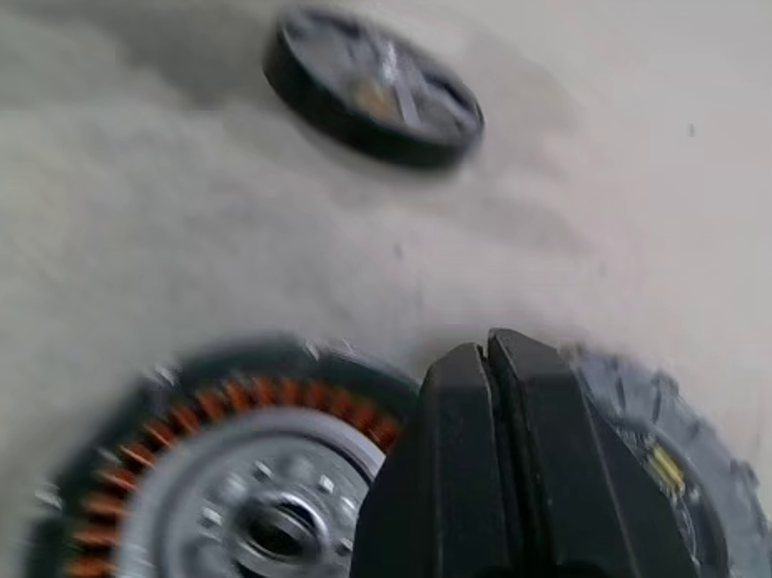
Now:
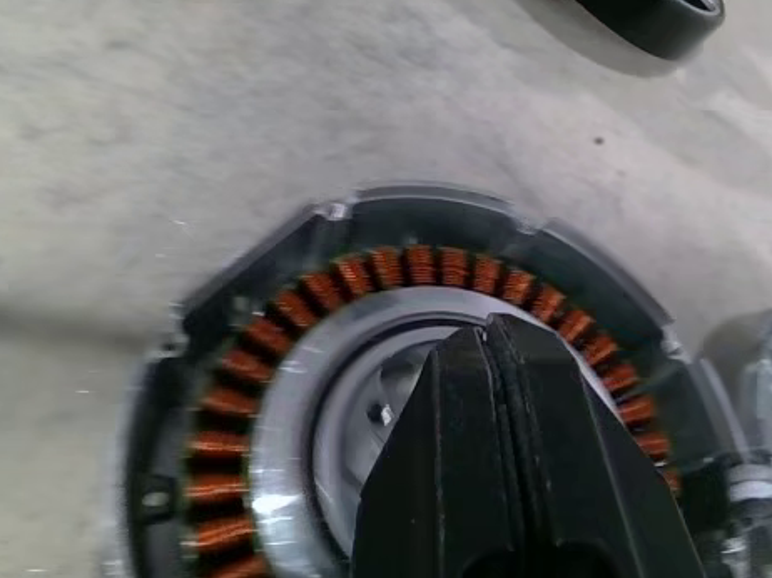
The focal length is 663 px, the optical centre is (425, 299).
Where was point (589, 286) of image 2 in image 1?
[370, 377]
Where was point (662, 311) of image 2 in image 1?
hidden
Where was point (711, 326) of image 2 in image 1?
hidden
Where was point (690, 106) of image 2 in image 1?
[475, 200]
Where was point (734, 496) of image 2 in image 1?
hidden
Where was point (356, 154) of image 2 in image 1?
[195, 310]
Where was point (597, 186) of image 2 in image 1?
[399, 287]
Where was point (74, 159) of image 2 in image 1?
out of view
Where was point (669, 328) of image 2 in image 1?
hidden
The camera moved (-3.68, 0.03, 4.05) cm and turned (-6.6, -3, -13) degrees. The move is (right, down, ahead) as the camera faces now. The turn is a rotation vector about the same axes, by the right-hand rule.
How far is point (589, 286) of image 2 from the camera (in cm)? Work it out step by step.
Match in image 1: (370, 377)
Lens distortion: small
With the camera's turn undone = (370, 377) rotated by (6.6, 3, 13) degrees = (397, 290)
Parallax in x = 397 - 589 = -192 px
Pixels from centre = 397 - 425 = -28 px
Depth = (focal length * move right - pixels from centre * move ahead) / parallax = (663 * (-3.68) - (-28) * 4.05) / (-192) = (-2439.84 - (-113.4)) / (-192) = -2326.44 / (-192) = 12.1 cm
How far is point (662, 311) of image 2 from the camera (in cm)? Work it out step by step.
Match in image 1: hidden, so can't triangulate
Estimated depth ≈ 12.0 cm
